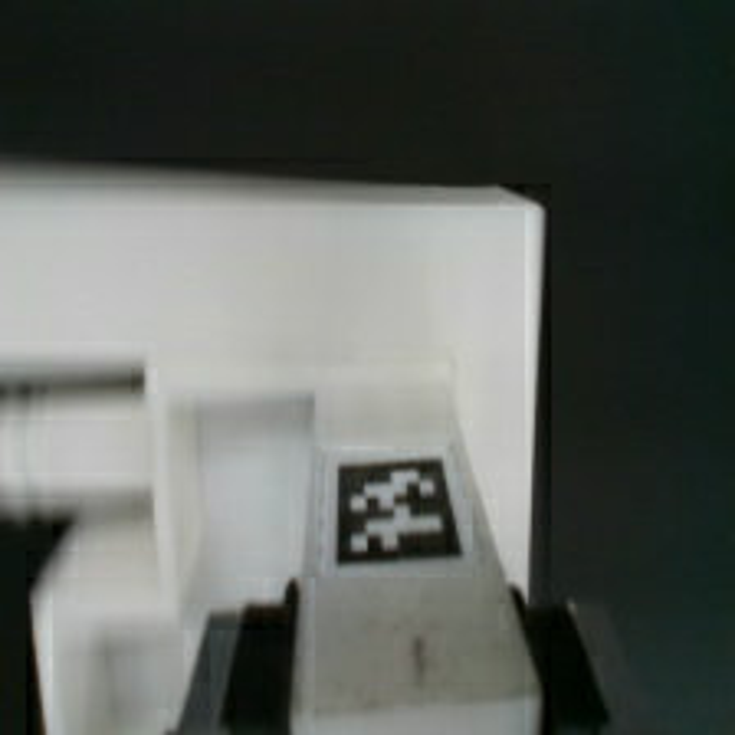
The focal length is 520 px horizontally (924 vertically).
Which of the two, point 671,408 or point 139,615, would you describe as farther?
point 671,408

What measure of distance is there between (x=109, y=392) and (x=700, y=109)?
0.558ft

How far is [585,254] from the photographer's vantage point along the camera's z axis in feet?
0.506

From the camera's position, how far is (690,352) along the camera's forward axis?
0.161m

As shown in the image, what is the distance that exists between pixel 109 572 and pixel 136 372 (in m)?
0.030

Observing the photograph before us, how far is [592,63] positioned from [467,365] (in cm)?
6.5

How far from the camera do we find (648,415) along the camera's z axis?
0.163 meters

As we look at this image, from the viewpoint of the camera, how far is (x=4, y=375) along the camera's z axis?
0.430 ft

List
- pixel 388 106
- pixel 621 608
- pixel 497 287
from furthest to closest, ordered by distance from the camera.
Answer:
1. pixel 621 608
2. pixel 388 106
3. pixel 497 287

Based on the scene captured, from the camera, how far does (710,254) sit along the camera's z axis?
157mm

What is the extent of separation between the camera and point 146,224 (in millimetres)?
116

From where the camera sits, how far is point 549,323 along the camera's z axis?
0.157 m

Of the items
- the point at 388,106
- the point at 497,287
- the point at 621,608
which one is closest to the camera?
the point at 497,287

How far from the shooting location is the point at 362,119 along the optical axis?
0.473 ft

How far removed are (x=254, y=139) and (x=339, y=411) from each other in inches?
2.06

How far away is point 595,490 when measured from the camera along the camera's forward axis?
166 millimetres

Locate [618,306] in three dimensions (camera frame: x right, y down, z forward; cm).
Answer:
(7.4, -0.9, 15.7)

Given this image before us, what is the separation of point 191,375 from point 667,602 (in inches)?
6.14

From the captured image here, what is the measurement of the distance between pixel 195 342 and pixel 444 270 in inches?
2.33

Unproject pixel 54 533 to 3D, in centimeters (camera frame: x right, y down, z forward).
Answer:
(-9.4, 2.8, 15.3)

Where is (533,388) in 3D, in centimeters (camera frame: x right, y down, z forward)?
(4.0, 0.4, 12.8)

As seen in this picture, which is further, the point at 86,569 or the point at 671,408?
the point at 671,408

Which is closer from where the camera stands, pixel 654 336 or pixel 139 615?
pixel 139 615
